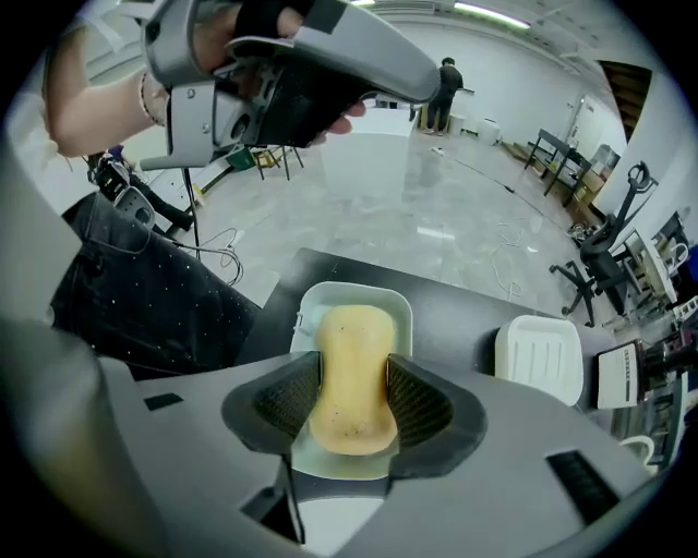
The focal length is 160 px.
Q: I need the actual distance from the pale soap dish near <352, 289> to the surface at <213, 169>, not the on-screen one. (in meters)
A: Around 3.658 meters
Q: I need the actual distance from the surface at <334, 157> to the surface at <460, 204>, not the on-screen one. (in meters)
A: Around 1.235 meters
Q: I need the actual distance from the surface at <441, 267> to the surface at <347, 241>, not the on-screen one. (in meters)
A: Around 0.680 meters
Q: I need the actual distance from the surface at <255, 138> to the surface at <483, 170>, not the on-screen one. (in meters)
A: Around 2.884 meters
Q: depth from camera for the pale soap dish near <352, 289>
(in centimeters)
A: Around 12.7 centimeters
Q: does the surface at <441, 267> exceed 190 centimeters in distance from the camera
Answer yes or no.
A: No
